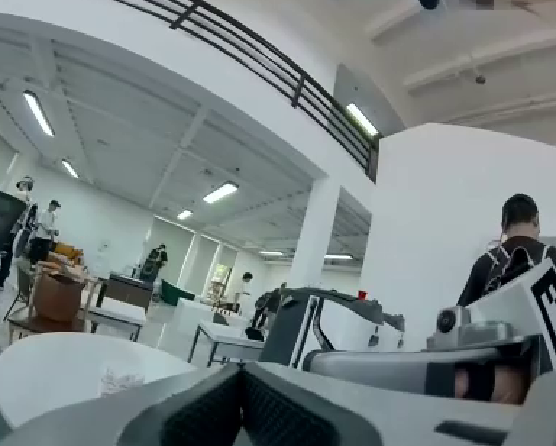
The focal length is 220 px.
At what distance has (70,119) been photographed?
2529 mm

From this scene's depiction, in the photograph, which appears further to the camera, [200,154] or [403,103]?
[403,103]

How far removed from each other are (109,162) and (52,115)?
167.7 centimetres

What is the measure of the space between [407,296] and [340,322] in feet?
4.763

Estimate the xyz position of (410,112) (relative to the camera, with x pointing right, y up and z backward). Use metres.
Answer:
(3.067, 2.566, -4.633)

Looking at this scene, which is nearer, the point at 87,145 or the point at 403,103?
the point at 87,145

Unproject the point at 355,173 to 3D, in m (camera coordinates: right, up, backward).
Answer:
(1.022, 0.664, -2.898)

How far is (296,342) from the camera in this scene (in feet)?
4.302

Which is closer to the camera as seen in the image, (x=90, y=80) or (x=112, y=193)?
(x=90, y=80)

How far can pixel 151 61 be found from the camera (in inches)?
56.73

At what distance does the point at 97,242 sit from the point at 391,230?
6.459 meters

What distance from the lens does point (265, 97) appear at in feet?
6.914

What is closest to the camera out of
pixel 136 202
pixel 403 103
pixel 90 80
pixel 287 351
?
pixel 287 351

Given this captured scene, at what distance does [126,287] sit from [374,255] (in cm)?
378.0

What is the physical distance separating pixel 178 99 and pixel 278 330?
2566mm

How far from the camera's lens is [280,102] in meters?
2.217

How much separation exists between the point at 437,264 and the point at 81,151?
6.309 m

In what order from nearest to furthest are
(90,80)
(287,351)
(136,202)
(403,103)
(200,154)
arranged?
(287,351) < (90,80) < (200,154) < (403,103) < (136,202)

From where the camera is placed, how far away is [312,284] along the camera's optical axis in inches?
86.27

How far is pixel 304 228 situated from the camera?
248.1cm

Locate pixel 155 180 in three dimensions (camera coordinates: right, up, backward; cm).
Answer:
(-265.1, 102.0, -435.8)

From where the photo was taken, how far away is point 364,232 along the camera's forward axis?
4.311 m

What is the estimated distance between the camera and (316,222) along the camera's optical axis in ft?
7.826
